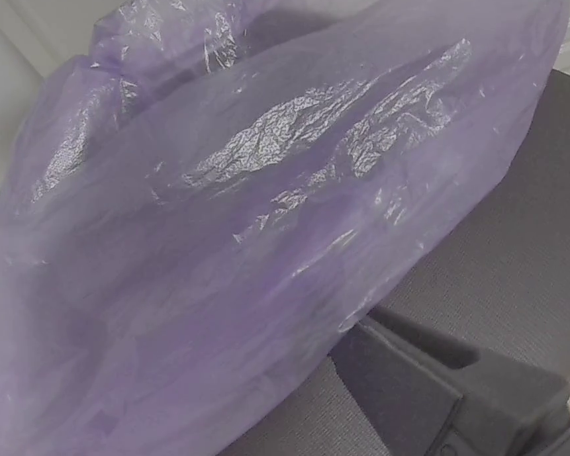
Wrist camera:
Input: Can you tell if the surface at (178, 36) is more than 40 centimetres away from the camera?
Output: No.
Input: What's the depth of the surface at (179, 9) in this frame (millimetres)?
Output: 178 millimetres.
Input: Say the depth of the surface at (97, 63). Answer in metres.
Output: 0.143 metres.
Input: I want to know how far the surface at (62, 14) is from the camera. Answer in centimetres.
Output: 32.6 centimetres.
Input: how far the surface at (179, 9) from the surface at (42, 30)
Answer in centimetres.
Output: 33.8 centimetres.
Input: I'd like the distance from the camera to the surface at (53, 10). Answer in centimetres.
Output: 31.7 centimetres.
